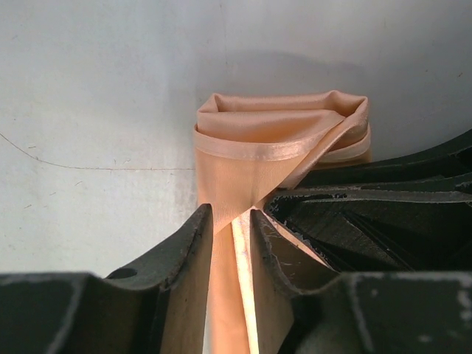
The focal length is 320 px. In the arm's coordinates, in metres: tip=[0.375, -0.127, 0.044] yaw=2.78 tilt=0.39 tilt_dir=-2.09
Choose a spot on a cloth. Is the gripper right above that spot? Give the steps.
Cloth: pixel (265, 136)
Where the gripper would land: (227, 208)
Error right in the image ≈ 0.018 m
Error up in the image ≈ 0.035 m
Image right, in the arm's axes = (cos(yaw), sin(yaw)) = (cos(2.78), sin(2.78)) = (-0.935, 0.354)
Image up, in the arm's axes = (-sin(yaw), cos(yaw)) = (-0.354, -0.935)
Move = error right × image right + error up × image up = 0.018 × (-0.935, 0.354) + 0.035 × (-0.354, -0.935) = (-0.029, -0.026) m
New position = tip + move = (0.375, -0.127) + (-0.029, -0.026) = (0.346, -0.153) m
Length of the move = √((-0.029)² + (-0.026)²) = 0.039 m
Lined up (within 0.02 m)? 0.039 ≥ 0.02, so no
